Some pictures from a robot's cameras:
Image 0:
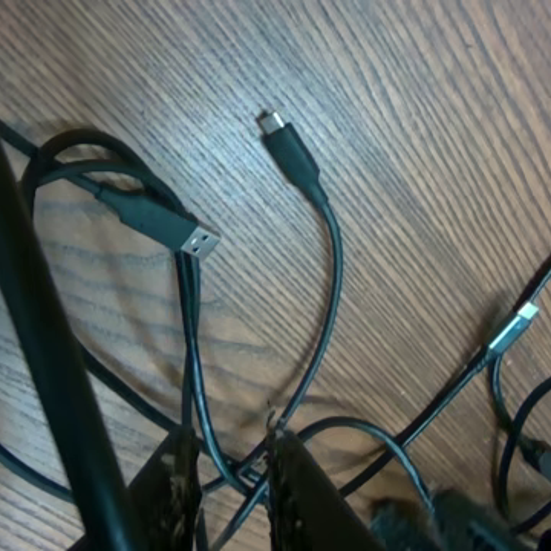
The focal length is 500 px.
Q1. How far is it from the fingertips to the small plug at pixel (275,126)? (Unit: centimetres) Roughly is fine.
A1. 13 cm.

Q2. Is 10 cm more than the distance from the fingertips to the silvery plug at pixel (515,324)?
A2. Nope.

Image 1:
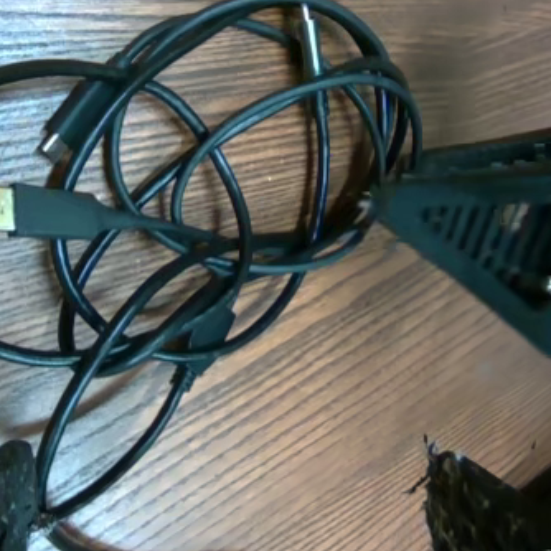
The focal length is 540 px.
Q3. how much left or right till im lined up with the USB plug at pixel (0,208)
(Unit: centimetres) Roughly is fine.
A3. Left: 6 cm.

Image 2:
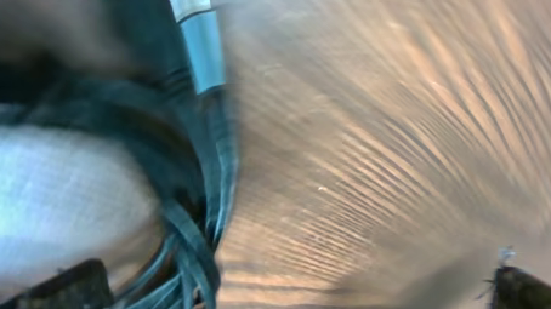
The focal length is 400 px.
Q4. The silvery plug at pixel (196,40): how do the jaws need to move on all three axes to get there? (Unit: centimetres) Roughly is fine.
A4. Left: 3 cm, up: 5 cm and forward: 5 cm.

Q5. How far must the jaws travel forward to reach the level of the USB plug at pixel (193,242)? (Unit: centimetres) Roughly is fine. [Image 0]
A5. 11 cm.

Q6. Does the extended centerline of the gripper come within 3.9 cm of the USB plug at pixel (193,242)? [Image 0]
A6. Yep.

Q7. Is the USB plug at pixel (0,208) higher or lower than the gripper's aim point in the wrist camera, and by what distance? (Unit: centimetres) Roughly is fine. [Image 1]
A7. Up: 3 cm.

